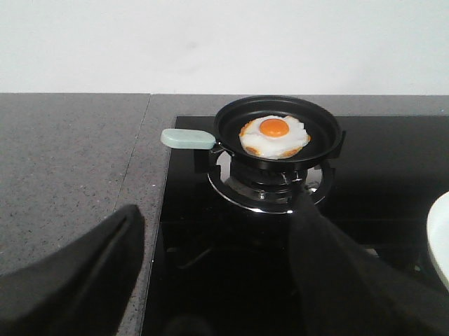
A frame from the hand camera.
how long is the pale green handle
In mm, please.
=> 61 mm
camera to the pale green handle distance pls
In mm, please.
=> 366 mm
What depth would a depth sensor at the camera report for the fried egg in mm?
=> 449 mm
